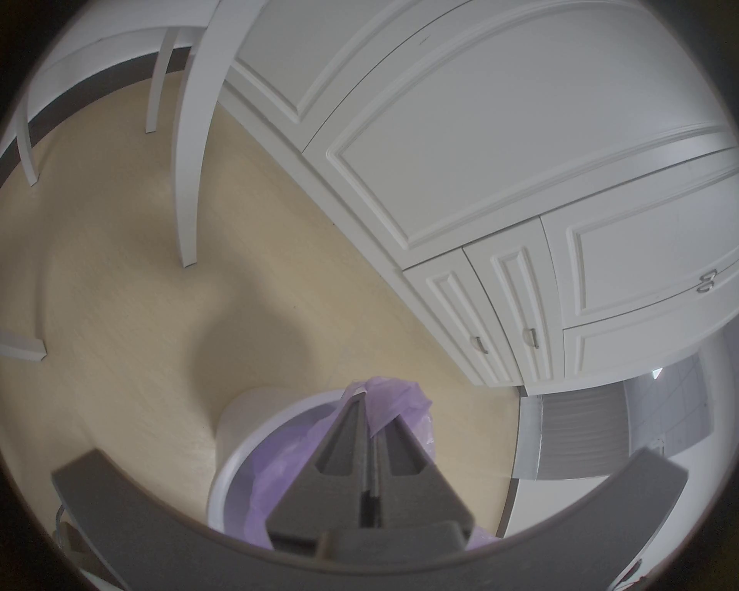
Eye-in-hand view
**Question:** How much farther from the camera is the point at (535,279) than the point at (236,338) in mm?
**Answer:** 92 millimeters

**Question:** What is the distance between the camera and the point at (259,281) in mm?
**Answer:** 363 millimeters

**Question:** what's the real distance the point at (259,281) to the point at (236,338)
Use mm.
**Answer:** 119 millimeters

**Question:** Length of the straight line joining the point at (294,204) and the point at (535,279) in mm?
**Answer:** 629 millimeters

